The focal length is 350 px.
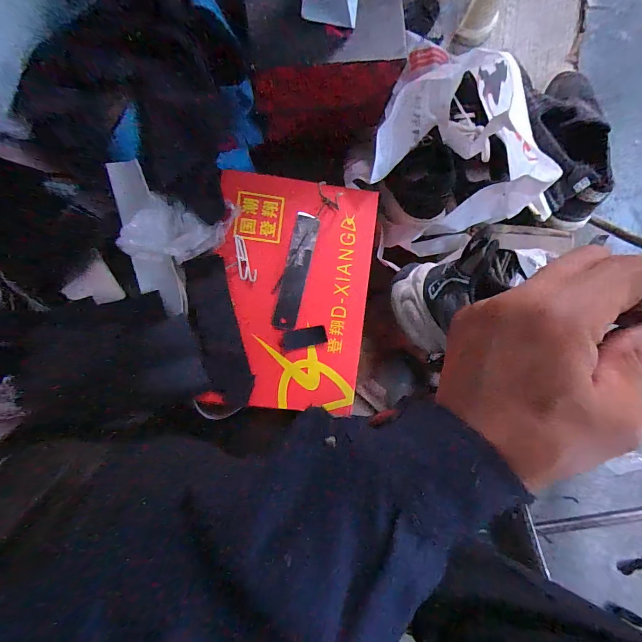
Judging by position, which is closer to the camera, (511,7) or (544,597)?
(544,597)

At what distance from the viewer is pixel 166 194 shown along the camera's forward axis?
0.415m

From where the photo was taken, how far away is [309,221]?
0.484 meters

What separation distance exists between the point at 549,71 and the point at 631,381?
0.711 meters

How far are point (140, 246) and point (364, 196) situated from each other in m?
0.294

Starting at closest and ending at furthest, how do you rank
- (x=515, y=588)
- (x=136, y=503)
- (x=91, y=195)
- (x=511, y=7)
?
(x=136, y=503), (x=515, y=588), (x=91, y=195), (x=511, y=7)

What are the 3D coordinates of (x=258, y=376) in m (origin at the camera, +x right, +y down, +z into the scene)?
(-0.086, 0.074, 0.464)

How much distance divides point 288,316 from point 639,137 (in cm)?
70.7

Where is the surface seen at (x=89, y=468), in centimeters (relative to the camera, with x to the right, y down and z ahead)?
(-21.5, 13.7, 31.1)

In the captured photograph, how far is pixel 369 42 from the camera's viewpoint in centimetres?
38.6

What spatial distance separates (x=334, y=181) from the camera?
51.1 centimetres

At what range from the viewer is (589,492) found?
0.622 meters

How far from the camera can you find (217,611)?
1.298 ft

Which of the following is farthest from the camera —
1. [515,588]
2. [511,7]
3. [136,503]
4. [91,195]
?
[511,7]

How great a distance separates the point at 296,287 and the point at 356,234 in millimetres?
112

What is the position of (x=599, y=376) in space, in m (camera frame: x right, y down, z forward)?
(0.122, 0.025, 0.161)

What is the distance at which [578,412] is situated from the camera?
0.150 metres

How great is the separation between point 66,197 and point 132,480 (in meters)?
0.334

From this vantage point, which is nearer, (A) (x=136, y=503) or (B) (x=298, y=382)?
(A) (x=136, y=503)

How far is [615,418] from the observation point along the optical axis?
5.94 inches

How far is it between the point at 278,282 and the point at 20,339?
0.291m

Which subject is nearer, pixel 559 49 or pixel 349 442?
pixel 349 442

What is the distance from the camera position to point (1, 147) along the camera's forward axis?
333 millimetres
